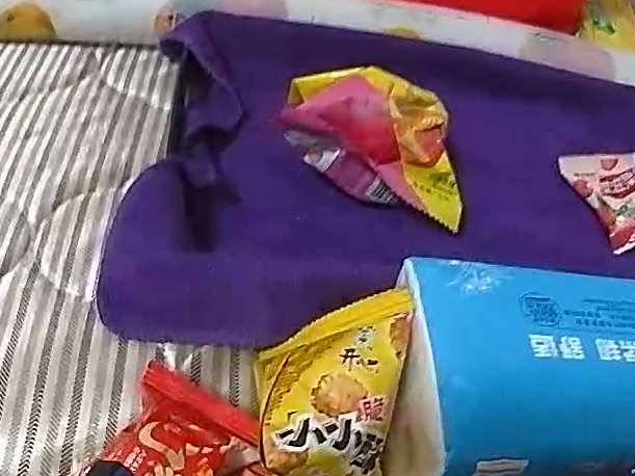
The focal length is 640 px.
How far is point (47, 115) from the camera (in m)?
0.320
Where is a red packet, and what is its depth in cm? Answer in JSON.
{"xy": [175, 473], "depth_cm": 19.6}
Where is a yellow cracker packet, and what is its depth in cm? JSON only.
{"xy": [331, 411], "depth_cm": 20.3}
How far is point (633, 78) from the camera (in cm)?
44.8
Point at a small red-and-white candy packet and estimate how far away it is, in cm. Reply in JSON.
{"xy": [622, 203], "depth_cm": 36.7}
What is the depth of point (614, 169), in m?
0.391
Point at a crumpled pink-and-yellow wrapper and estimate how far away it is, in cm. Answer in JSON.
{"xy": [377, 140], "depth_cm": 29.3}
